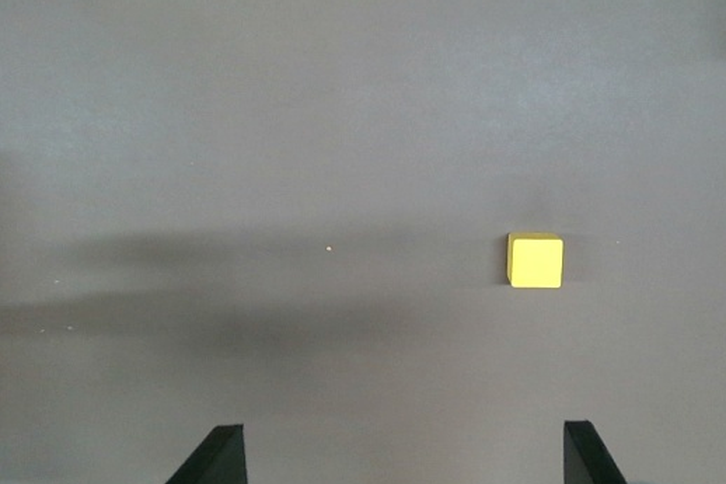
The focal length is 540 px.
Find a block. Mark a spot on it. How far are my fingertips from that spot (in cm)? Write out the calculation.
Where the fingertips would meet: pixel (405, 432), depth ~ 16.4 cm
Block: pixel (534, 261), depth ~ 54.9 cm
Forward = object depth - fingertip depth = 54.9 - 16.4 = 38.5 cm
Right of the fingertips ~ 10.6 cm
Down from the fingertips ~ -3.3 cm
Straight-line distance = sqrt(forward**2 + right**2 + down**2) = sqrt(38.5**2 + 10.6**2 + (-3.3)**2) = 40.1 cm
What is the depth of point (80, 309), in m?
0.618
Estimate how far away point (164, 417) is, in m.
0.637
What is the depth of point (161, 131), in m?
0.581
